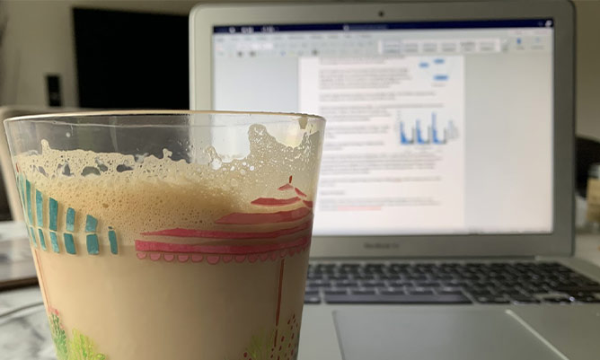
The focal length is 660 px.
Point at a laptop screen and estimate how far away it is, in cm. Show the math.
Location: (409, 118)
Opposite edges: (215, 62), (551, 159)
Apparent size = √((551 − 215)² + (159 − 62)²) = 350 px
Actual size ≈ 29.2 cm
Distance = focal length × actual size ÷ apparent size = 660 × 29.2 ÷ 350 = 55.1 cm
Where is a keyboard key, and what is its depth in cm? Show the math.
Location: (397, 298)
Opposite edges: (325, 298), (469, 300)
Apparent size = √((469 − 325)² + (300 − 298)²) = 144 px
Actual size ≈ 9.6 cm
Distance = focal length × actual size ÷ apparent size = 660 × 9.6 ÷ 144 = 44.0 cm
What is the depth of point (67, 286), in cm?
27.9
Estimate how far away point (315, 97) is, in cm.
54.7
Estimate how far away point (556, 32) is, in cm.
54.1
